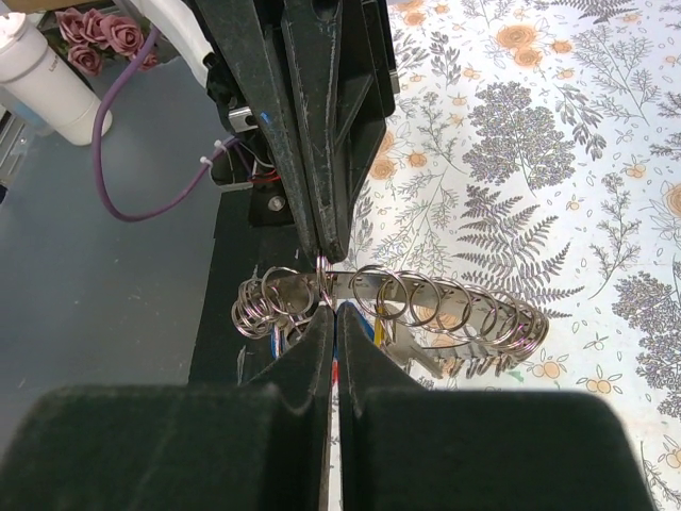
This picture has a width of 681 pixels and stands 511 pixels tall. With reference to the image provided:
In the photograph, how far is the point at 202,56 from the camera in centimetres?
36.8

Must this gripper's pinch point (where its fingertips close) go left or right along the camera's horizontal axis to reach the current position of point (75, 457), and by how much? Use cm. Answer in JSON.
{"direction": "left", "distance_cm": 1.8}

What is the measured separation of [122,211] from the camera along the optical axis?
53.7cm

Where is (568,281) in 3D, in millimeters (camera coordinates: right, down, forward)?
(194, 18, 354)

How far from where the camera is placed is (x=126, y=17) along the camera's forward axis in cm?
62.7

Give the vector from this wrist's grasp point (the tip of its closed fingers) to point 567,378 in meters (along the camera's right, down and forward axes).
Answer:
(0.177, 0.072, 0.171)

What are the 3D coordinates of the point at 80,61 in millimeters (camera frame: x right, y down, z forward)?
(-426, -326, 676)

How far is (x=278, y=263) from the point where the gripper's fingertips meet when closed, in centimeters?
29.7

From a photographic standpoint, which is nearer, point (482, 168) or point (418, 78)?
point (482, 168)

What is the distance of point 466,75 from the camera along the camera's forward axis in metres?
0.495

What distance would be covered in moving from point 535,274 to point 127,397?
1.245 ft

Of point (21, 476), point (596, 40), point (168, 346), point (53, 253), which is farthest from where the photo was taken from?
point (53, 253)

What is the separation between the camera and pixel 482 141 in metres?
0.444

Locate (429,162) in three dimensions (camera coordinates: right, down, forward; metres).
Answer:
(0.095, -0.105, 0.448)

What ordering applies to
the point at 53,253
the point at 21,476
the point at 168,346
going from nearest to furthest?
the point at 21,476
the point at 168,346
the point at 53,253

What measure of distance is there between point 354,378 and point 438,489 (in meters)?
0.053

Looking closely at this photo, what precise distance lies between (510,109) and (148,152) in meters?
0.471

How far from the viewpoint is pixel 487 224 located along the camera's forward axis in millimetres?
398

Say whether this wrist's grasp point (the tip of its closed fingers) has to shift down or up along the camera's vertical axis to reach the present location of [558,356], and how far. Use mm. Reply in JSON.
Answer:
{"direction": "down", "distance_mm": 57}

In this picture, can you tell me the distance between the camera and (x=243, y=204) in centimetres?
48.8

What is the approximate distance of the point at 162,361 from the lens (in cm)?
41.9

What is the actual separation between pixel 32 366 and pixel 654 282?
618 millimetres

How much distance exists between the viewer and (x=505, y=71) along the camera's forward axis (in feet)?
1.579

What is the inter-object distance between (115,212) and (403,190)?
0.289 metres

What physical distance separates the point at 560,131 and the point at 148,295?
0.473 m

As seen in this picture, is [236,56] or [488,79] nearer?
[236,56]

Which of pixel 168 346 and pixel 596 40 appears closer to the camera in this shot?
pixel 168 346
